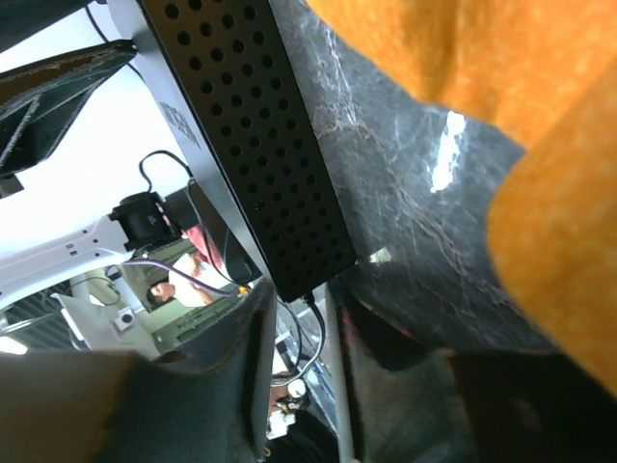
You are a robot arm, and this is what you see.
Give the 3D distance separating point (x=130, y=282) and point (x=277, y=157). Answer in cm. Round it. Write numbers in words.
Answer: one hundred four centimetres
How far are point (x=348, y=404) and point (x=490, y=415) from each other in cm? Round it. Write numbers in words.
Answer: six centimetres
How far into the scene is point (x=430, y=223), counting from the camera in cm? Round it. Write numbers in words.
Answer: seven centimetres
Estimate depth: point (x=277, y=157). Answer in cm. Round it. Write numbers in words.
Answer: nine centimetres
the depth at point (x=599, y=77) in cm? Round it. Write numbers in words.
Answer: three centimetres
Could you check if point (x=185, y=232) is closer to the camera than 100 centimetres?
Answer: yes
Tell me the distance between the camera and point (x=348, y=404). Answer in cm. Round it. Write numbers in words.
Answer: eight centimetres
